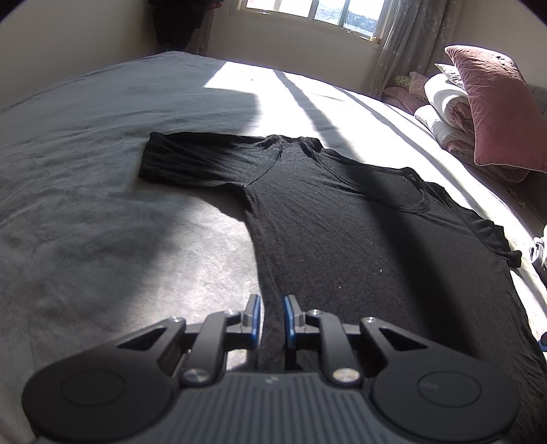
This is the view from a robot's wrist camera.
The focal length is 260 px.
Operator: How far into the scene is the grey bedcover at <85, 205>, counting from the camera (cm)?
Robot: Approx. 18.5cm.
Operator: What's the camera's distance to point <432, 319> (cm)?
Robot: Approx. 17.7cm.
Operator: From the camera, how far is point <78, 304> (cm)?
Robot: Approx. 12.5cm.
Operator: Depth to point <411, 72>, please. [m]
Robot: Approx. 1.438m.
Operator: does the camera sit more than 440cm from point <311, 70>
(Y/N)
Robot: N.
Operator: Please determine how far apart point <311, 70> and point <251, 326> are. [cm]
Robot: Approx. 250.8cm.
